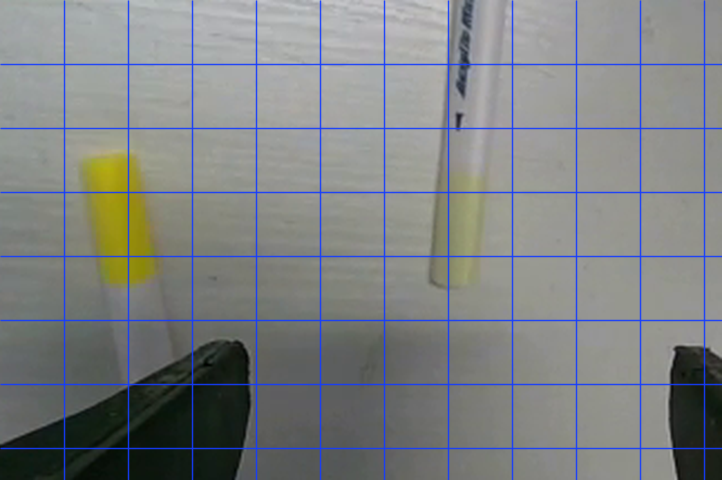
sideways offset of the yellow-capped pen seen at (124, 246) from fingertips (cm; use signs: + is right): -8.1
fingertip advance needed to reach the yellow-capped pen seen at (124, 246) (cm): 5.3
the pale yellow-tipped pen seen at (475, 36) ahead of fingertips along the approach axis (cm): 10.9
